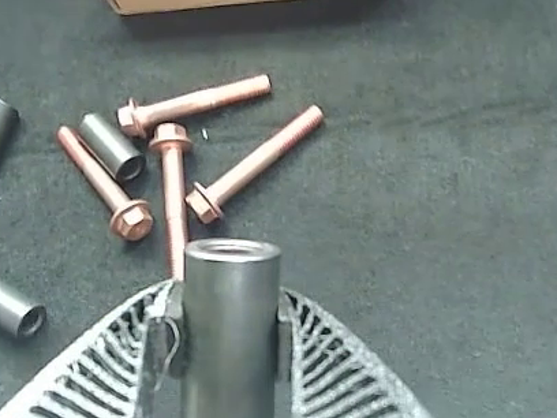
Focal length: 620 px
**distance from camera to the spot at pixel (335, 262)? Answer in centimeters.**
About 28.0 centimeters.

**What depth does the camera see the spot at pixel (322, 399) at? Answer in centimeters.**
Depth: 9.9 centimeters.

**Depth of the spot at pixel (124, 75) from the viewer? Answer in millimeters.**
I'd estimate 338 millimeters.

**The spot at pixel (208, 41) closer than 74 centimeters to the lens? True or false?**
true

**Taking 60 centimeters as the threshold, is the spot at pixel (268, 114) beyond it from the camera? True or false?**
false

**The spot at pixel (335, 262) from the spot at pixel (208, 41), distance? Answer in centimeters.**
14.2 centimeters

